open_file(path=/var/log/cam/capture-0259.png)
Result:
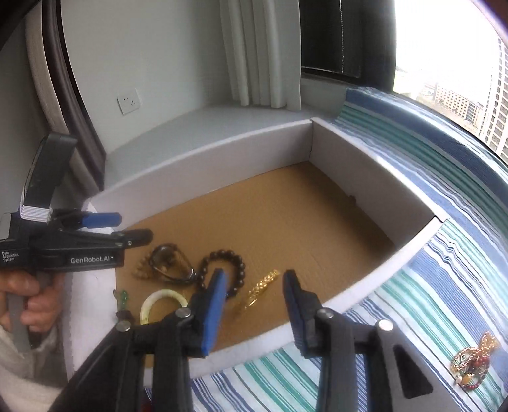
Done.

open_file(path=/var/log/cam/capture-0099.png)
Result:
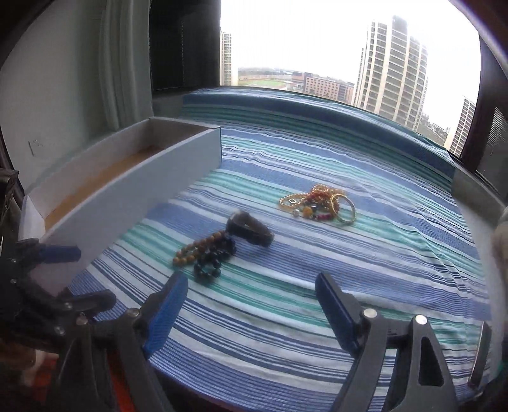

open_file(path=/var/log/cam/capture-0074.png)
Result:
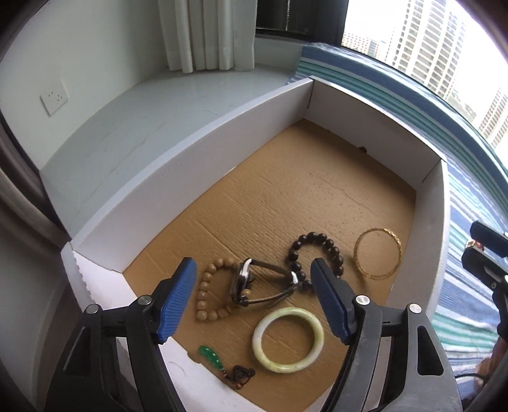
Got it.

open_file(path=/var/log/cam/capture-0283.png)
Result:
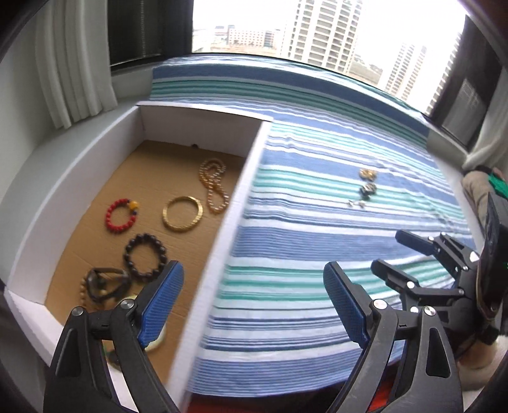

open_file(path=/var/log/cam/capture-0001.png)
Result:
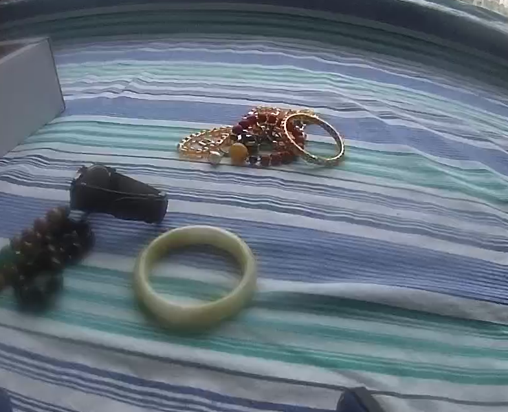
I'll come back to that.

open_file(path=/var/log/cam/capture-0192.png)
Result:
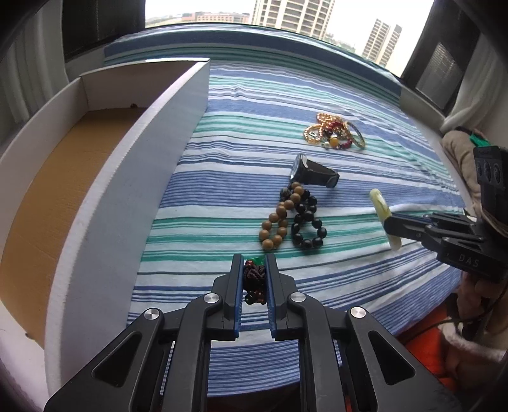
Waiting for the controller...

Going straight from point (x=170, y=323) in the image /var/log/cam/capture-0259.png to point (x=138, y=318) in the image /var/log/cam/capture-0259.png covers 22 cm.
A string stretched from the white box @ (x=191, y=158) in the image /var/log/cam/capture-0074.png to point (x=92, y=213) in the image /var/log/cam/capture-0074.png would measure 23 cm.
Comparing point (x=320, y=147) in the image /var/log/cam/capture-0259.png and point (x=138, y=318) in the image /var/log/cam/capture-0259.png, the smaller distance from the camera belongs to point (x=138, y=318) in the image /var/log/cam/capture-0259.png.
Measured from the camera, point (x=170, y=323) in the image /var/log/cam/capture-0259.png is 7 cm away.
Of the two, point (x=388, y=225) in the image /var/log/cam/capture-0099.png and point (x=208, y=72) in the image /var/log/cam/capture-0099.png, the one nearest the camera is point (x=388, y=225) in the image /var/log/cam/capture-0099.png.
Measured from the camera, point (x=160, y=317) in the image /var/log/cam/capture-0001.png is 22 cm away.
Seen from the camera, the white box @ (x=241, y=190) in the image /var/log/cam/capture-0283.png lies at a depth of 21 cm.
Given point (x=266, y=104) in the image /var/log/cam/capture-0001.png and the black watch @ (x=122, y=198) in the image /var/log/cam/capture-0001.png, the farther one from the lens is point (x=266, y=104) in the image /var/log/cam/capture-0001.png.
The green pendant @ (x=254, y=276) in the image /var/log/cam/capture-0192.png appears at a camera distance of 11 cm.
